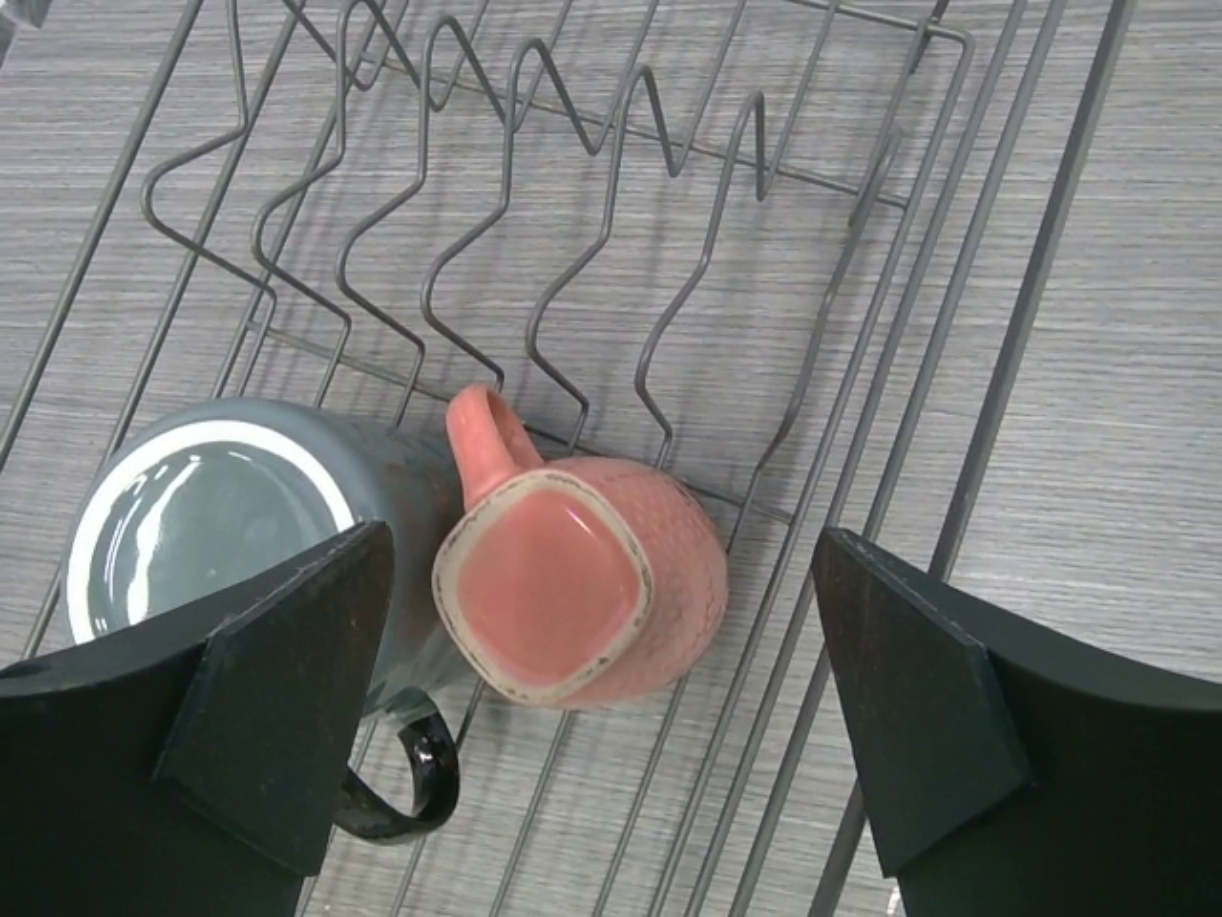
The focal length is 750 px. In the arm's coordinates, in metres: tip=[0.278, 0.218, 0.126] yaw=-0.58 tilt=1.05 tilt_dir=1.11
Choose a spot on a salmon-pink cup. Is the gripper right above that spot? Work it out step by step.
Salmon-pink cup: at (583, 593)
Spot straight below the gripper: (599, 547)
Error right in the picture ≈ -0.004 m
Error up in the picture ≈ -0.009 m
Picture right, in the arm's axes = (cos(yaw), sin(yaw)) = (cos(-0.58), sin(-0.58)) = (0.836, -0.548)
Picture up, in the arm's axes = (-sin(yaw), cos(yaw)) = (0.548, 0.836)
Move = error right * picture right + error up * picture up = -0.004 * (0.836, -0.548) + (-0.009) * (0.548, 0.836) = (-0.008, -0.005) m
Target = tip + move = (0.278, 0.218) + (-0.008, -0.005) = (0.270, 0.213) m
Distance to move = sqrt((-0.008)^2 + (-0.005)^2) = 0.009 m
Lined up (within 0.02 m)? 0.009 < 0.02, so yes
